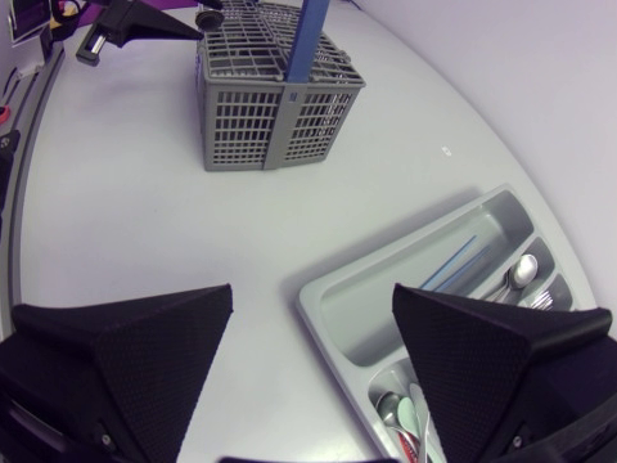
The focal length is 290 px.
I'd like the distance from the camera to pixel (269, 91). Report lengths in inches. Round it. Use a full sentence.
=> Looking through the camera, pixel (269, 91) is about 9 inches away.
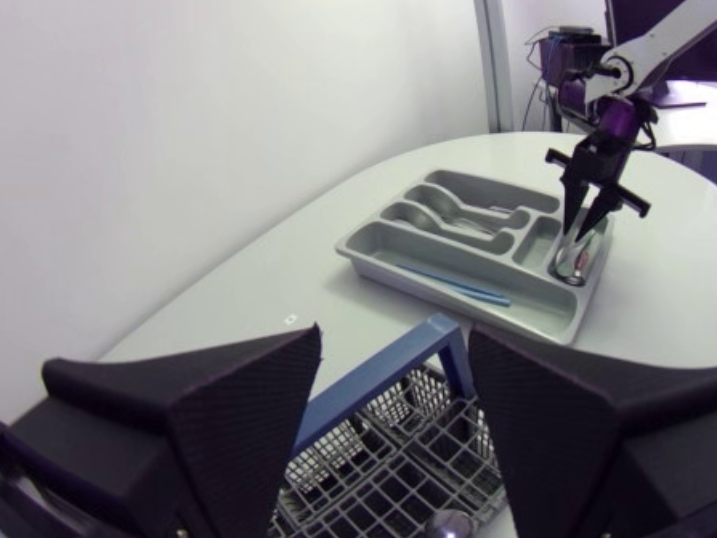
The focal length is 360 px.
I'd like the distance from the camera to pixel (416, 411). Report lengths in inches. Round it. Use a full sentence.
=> Looking through the camera, pixel (416, 411) is about 10 inches away.
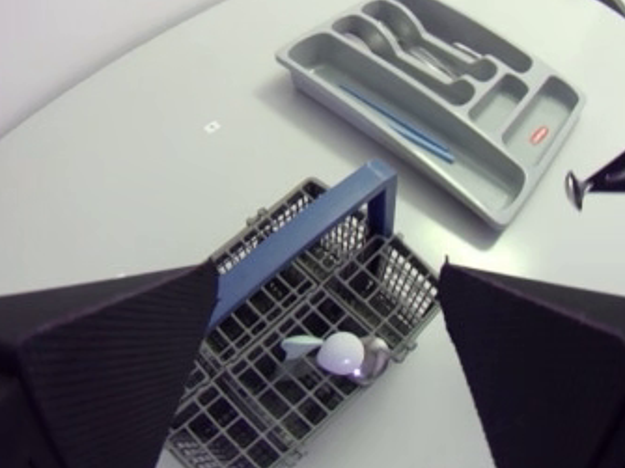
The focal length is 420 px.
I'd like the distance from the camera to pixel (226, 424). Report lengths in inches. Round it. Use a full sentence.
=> Looking through the camera, pixel (226, 424) is about 10 inches away.
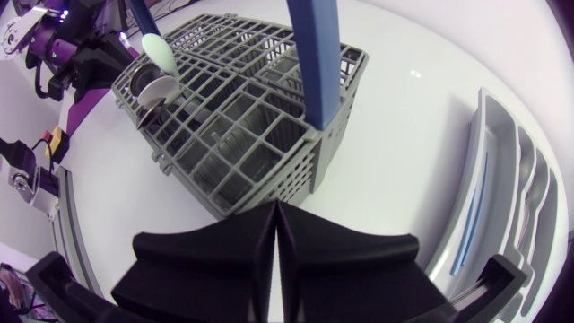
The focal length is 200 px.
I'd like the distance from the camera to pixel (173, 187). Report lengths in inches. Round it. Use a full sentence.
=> Looking through the camera, pixel (173, 187) is about 9 inches away.
